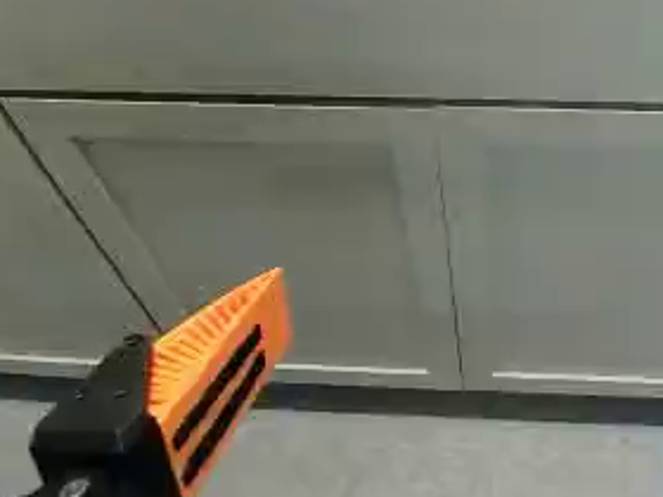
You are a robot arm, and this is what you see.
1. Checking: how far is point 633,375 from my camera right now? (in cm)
82.6 centimeters
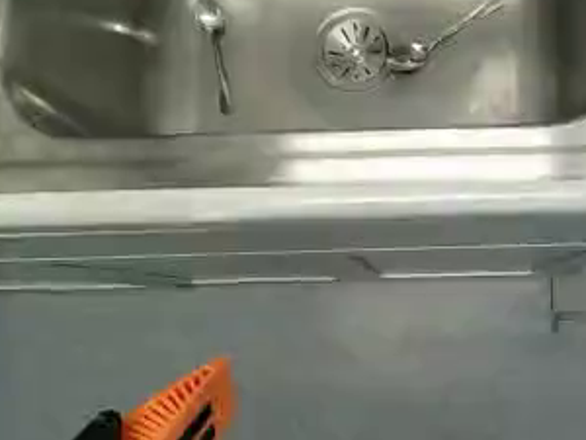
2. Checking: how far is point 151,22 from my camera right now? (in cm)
63.7 centimeters
